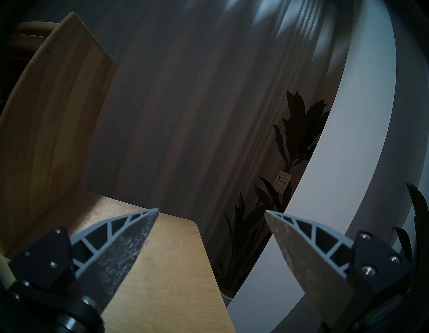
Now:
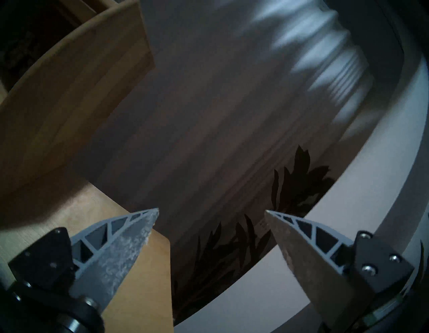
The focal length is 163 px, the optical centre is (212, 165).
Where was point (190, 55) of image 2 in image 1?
[150, 49]
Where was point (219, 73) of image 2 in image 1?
[184, 53]
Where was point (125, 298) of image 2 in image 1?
[167, 282]
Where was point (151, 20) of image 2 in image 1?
[102, 32]
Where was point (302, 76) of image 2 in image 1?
[266, 26]
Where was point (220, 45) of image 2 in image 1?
[174, 27]
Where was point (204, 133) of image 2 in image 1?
[192, 116]
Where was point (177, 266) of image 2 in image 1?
[217, 249]
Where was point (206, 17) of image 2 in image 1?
[151, 8]
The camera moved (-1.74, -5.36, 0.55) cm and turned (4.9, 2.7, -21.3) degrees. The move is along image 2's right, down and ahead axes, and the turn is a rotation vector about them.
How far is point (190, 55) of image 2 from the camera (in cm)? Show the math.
Match in image 1: (150, 49)
Lens distortion: too large to triangulate
Estimated depth ≈ 94.9 cm
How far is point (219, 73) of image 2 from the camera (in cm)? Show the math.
Match in image 1: (184, 53)
Lens distortion: too large to triangulate
Estimated depth ≈ 100.5 cm
